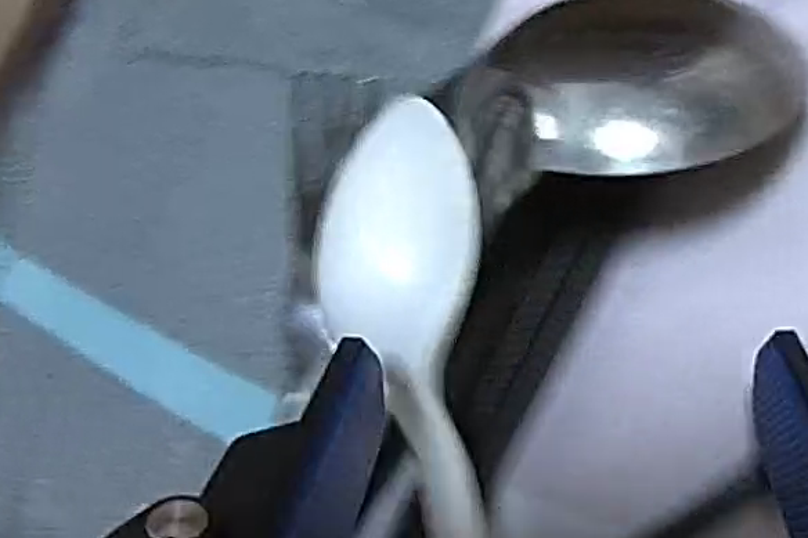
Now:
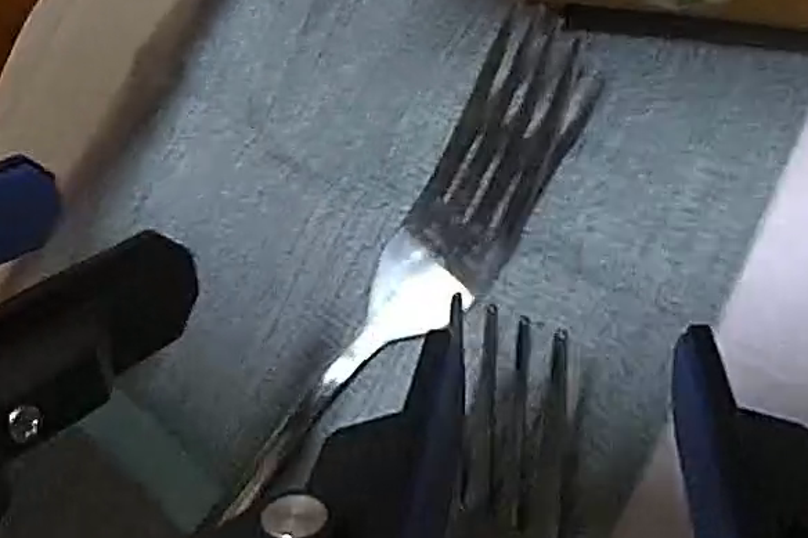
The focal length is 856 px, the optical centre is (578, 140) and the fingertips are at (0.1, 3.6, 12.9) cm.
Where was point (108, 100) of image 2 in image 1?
[9, 33]
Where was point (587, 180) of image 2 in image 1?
[375, 5]
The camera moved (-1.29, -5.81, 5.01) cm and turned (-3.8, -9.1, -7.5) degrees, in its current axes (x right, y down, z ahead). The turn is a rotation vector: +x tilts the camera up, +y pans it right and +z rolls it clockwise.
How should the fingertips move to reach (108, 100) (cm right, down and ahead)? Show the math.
In image 1: (9, 33)
Lens distortion: too large to triangulate
Depth: about 18.8 cm
Right of the camera: about -11.6 cm
Down from the camera: about -1.0 cm
From the fingertips = (right, down, depth) - fingertips = (-11.6, -1.0, 18.8) - (0.1, 3.6, 12.9) = (-11.7, -4.6, 5.9) cm
Would closing now pinch that exact spot? no
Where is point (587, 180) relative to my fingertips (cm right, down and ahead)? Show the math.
In image 1: (375, 5)
Lens distortion: small
With the camera's turn undone = (375, 5) rotated by (3.8, 9.1, 7.5) degrees = (535, -66)
Shift in y = -66 - 180 = -246 px
Pixels from centre = -66 - 140 = -206 px
Depth = (focal length * move down - pixels from centre * move ahead) / shift = (856 * (-5.81) - (-206) * 5.01) / (-246) = (-4973.36 - (-1032.06)) / (-246) = -3941.3 / (-246) = 16.0 cm
Right of the camera = (x - centre x) * depth / focal length = (587 - 578) * 16.0 / 856 = 0.2 cm
Down from the camera = (y - centre y) * depth / focal length = (180 - 140) * 16.0 / 856 = 0.7 cm
From the fingertips = (right, down, depth) - fingertips = (0.2, 0.7, 16.0) - (0.1, 3.6, 12.9) = (0.1, -2.9, 3.1) cm
Would closing now pinch that exact spot? no
